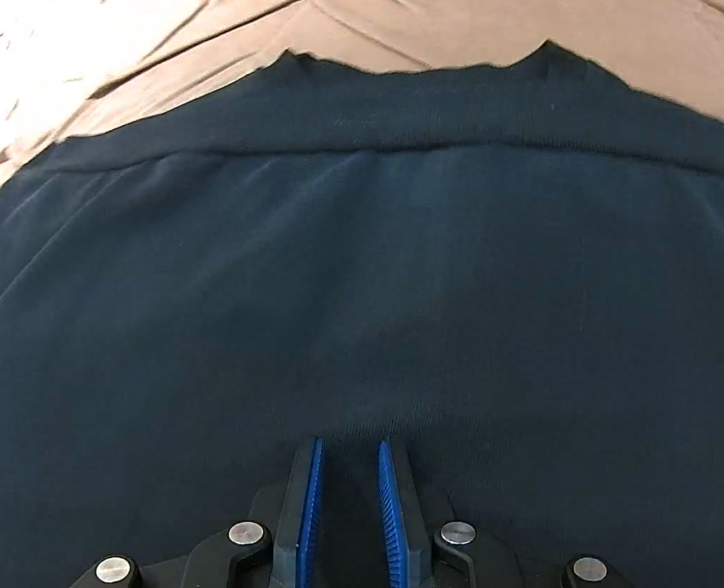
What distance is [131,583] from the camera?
0.06 metres

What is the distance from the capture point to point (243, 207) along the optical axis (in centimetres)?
20.9

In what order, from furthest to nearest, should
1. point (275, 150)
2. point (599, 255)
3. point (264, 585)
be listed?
point (275, 150) > point (599, 255) > point (264, 585)

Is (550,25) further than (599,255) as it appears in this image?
Yes

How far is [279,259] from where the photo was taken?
18.7 centimetres

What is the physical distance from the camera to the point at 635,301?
151mm

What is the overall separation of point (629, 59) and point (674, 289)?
0.583ft

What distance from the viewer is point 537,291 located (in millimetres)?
159

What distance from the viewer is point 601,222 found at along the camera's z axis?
6.79 inches

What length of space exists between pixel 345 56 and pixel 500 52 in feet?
0.34

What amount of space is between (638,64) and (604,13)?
6.6 centimetres

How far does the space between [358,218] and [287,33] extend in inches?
8.66

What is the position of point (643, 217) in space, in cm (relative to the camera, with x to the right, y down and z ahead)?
(12.1, -3.6, 17.1)

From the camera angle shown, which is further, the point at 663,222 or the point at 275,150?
the point at 275,150

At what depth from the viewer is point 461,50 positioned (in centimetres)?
26.0

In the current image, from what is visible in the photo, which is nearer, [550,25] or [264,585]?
[264,585]

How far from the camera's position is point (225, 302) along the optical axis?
7.06 inches

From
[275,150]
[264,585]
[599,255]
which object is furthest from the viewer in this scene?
[275,150]

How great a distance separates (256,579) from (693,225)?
0.682 ft

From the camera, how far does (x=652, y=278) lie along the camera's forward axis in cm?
15.5

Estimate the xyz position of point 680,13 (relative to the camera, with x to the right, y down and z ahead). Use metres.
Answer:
(0.259, -0.239, 0.254)

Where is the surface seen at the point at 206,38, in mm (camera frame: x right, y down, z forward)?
(-139, -238, 362)

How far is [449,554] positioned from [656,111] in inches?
9.87
